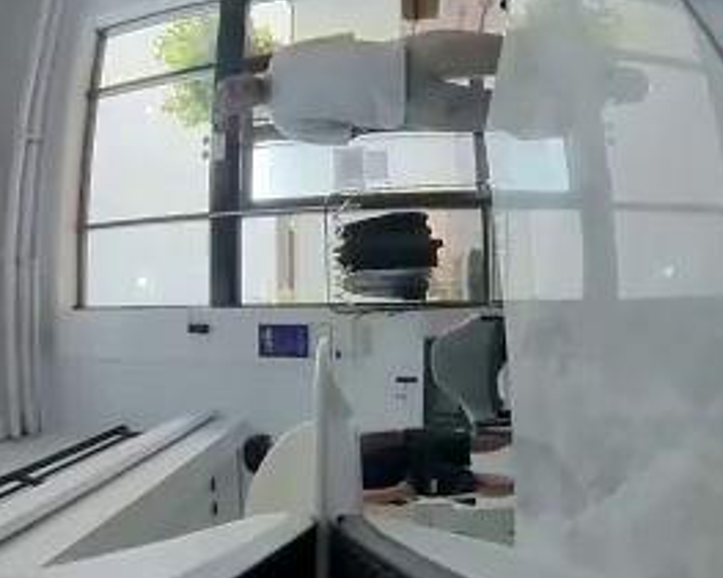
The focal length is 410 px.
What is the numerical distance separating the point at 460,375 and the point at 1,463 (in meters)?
3.877

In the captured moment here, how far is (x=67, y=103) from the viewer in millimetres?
3763

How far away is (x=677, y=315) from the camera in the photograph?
31.4 cm

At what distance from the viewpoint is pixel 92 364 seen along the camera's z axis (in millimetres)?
3759

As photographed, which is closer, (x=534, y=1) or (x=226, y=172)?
(x=534, y=1)

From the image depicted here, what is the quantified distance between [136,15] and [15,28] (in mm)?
1555

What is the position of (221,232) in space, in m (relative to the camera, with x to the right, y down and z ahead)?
(-1.365, -0.562, 3.918)

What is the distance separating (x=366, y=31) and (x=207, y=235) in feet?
8.642

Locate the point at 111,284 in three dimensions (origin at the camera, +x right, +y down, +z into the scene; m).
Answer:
(-2.705, -0.070, 4.065)

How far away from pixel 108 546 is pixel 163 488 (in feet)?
1.892

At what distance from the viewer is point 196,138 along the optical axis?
13.097 feet

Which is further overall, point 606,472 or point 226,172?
point 226,172

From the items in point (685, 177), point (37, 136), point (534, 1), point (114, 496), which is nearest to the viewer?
point (685, 177)

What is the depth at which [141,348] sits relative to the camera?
12.176ft

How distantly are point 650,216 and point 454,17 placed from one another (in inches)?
154.62

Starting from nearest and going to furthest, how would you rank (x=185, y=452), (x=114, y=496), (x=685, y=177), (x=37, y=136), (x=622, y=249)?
(x=685, y=177) < (x=622, y=249) < (x=114, y=496) < (x=185, y=452) < (x=37, y=136)

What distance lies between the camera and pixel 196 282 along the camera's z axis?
3.947 metres

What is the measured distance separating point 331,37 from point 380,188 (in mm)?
2053

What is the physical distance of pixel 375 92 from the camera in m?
1.775

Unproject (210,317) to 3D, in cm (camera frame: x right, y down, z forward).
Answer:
(-138.5, 25.8, 365.0)

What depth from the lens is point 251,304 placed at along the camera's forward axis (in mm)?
3763

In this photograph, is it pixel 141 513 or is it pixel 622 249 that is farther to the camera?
pixel 141 513

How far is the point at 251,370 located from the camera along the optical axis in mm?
3583
